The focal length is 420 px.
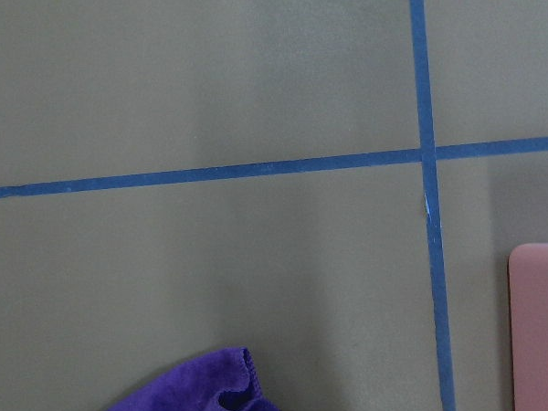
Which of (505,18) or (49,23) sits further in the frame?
(49,23)

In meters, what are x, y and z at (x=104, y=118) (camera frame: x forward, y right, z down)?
(0.349, -0.141, -0.072)

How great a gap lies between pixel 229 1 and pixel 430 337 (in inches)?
11.84

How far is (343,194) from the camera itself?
322 mm

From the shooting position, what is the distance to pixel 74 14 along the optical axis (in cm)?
35.2

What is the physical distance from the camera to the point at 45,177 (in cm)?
35.6

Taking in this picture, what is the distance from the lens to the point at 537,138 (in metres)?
0.303

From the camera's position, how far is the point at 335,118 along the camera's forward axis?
1.058ft

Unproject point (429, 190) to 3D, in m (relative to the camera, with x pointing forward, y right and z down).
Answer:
(0.313, 0.115, -0.011)

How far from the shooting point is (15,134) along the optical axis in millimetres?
360

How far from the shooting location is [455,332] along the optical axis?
31.1 cm

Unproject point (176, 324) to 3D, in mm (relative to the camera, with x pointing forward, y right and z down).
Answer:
(342, -79, 96)

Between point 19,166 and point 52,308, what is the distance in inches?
4.90

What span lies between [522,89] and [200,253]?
0.884 ft

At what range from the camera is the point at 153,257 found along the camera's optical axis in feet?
1.127

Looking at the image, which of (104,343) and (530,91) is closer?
(530,91)

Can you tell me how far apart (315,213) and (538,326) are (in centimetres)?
16.7

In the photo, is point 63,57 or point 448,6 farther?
point 63,57

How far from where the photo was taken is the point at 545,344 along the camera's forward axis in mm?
275

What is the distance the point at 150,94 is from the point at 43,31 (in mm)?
113

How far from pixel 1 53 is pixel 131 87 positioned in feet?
0.414
